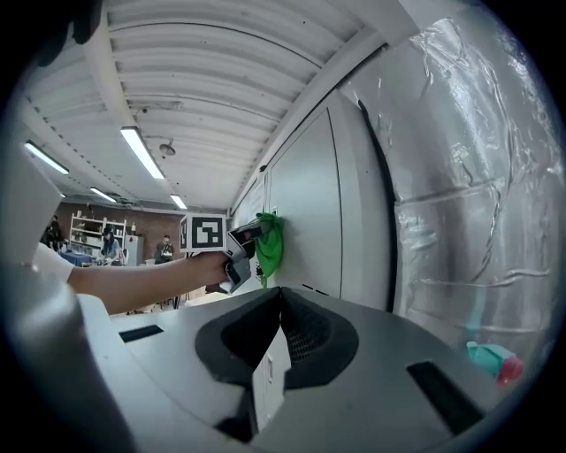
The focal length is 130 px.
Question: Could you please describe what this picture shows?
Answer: A fisheye view from a gripper shows a person's arm holding a device with a black-and-white marker cube near a bright green, cloth-like item, inside a room with a ribbed white ceiling.

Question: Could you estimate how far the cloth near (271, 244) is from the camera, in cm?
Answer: 31.0

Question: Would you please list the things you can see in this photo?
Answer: I can see gripper jaws, a person's arm, a handheld device with a marker cube, a green cloth-like item, pale panels, a shiny silvery covering, ceiling lights, shelves and people in the background.

